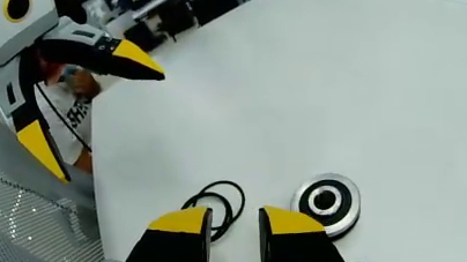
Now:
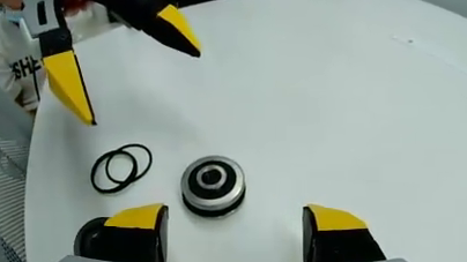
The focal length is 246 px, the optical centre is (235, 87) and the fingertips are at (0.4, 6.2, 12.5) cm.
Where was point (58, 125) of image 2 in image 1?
[121, 176]
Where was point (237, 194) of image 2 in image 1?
[357, 211]
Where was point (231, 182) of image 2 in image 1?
[347, 202]
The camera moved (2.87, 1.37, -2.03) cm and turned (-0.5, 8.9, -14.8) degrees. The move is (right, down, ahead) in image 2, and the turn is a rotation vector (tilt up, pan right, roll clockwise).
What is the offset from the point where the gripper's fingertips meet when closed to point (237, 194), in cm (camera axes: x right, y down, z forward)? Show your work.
In image 1: (357, 211)
Lens distortion: too large to triangulate
Estimated depth ≈ 13.9 cm
Right of the camera ≈ 0.1 cm
Down from the camera ≈ 6.5 cm
From the fingertips = (right, down, depth) - fingertips = (0.1, 6.5, 13.9) - (0.4, 6.2, 12.5) = (-0.3, 0.3, 1.4) cm
Would closing now pinch that exact spot? maybe
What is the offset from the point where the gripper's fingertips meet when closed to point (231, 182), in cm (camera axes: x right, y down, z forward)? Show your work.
In image 1: (347, 202)
Lens distortion: too large to triangulate
Estimated depth ≈ 14.5 cm
Right of the camera ≈ -0.3 cm
Down from the camera ≈ 6.0 cm
From the fingertips = (right, down, depth) - fingertips = (-0.3, 6.0, 14.5) - (0.4, 6.2, 12.5) = (-0.7, -0.2, 2.0) cm
Would closing now pinch that exact spot? no
